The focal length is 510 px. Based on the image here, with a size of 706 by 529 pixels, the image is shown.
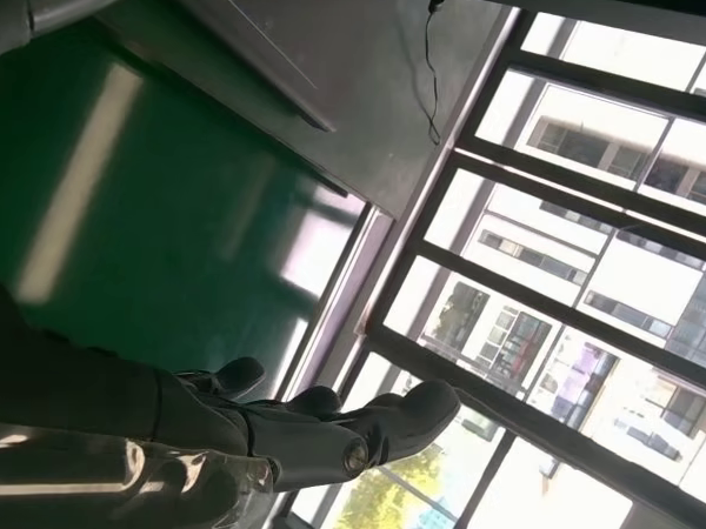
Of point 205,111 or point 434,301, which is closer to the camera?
point 205,111

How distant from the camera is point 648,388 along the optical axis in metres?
2.14

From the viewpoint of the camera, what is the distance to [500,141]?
2.48 meters

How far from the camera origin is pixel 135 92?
33.6cm

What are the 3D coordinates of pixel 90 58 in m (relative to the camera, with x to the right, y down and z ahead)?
(-0.159, -0.125, 0.297)

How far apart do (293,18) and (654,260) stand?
2277mm

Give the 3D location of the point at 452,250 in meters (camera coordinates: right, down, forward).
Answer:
(0.473, -0.064, 2.473)

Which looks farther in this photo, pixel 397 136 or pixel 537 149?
pixel 537 149

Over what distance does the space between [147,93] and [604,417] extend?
7.596 ft

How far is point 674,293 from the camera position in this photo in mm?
2166

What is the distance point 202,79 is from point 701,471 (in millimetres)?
2405

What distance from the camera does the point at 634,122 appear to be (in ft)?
7.56

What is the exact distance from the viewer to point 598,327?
223.0 centimetres

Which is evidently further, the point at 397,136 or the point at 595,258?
the point at 595,258

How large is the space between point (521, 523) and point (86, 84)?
2424mm

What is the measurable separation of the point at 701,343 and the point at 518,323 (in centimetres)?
69.6

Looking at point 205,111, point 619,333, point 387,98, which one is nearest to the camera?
point 205,111

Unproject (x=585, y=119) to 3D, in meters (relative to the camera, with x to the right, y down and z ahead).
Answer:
(1.054, -0.662, 2.378)

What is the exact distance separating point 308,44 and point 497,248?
2155 millimetres

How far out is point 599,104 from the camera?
2.37 metres

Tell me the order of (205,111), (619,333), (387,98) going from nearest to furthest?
1. (205,111)
2. (387,98)
3. (619,333)

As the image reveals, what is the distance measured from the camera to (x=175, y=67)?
0.33m

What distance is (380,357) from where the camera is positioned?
249.1 centimetres
